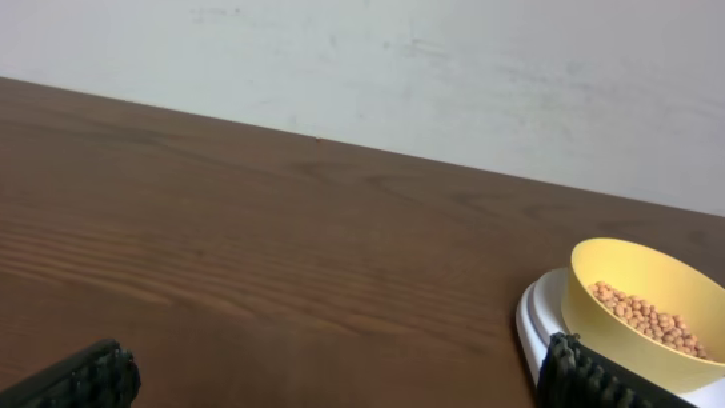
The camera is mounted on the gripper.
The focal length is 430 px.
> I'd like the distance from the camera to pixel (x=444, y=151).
Somewhere near 63.0 centimetres.
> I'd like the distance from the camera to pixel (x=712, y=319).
Somewhere near 32.3 centimetres.
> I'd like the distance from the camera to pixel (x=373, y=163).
Somewhere near 57.2 centimetres.
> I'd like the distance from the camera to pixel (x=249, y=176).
Somewhere near 47.6 centimetres.
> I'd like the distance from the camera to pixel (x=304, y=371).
Somewhere near 28.0 centimetres.
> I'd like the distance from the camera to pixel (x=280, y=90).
Somewhere near 58.3 centimetres.
